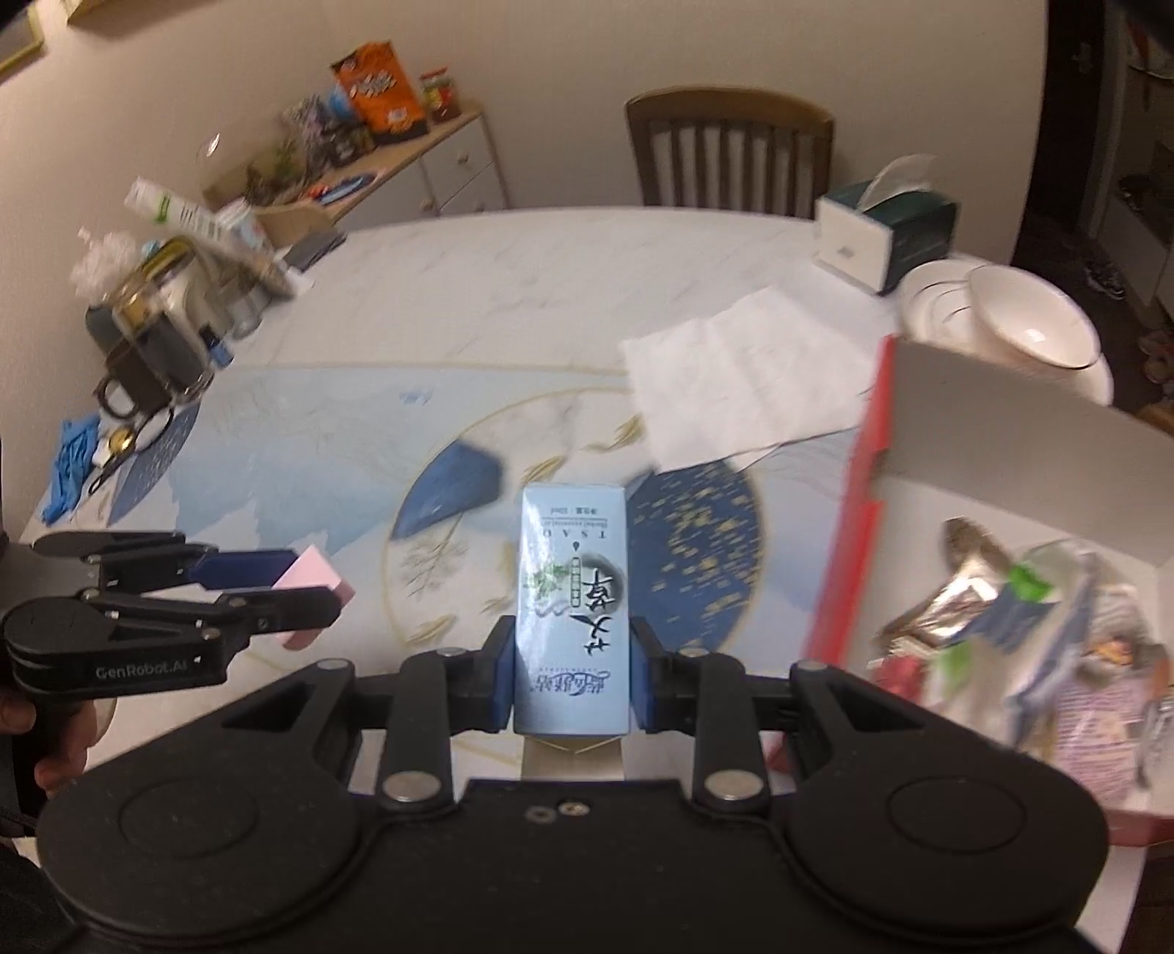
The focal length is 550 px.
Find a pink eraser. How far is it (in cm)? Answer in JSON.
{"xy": [312, 568], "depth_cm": 23.2}
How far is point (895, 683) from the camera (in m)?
0.23
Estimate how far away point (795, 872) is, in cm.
4.2
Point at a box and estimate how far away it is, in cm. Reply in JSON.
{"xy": [886, 227], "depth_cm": 37.2}
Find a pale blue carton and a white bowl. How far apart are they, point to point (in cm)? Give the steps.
Pale blue carton: pixel (572, 555), depth: about 13.6 cm
White bowl: pixel (1029, 326), depth: about 29.2 cm
Offset in the image plane: about 37.6 cm
Depth offset = 29.2 - 13.6 = 15.6 cm
Total distance = sqrt(offset in the image plane^2 + depth offset^2) = sqrt(37.6^2 + 15.6^2) = 40.7 cm
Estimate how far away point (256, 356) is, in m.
0.57
